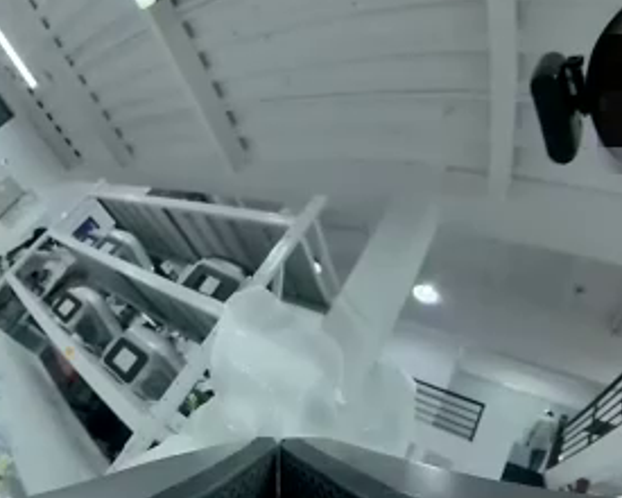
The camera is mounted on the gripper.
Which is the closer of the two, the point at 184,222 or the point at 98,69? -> the point at 184,222
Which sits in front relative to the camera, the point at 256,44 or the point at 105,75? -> the point at 256,44
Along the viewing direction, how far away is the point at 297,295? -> about 1.71 metres
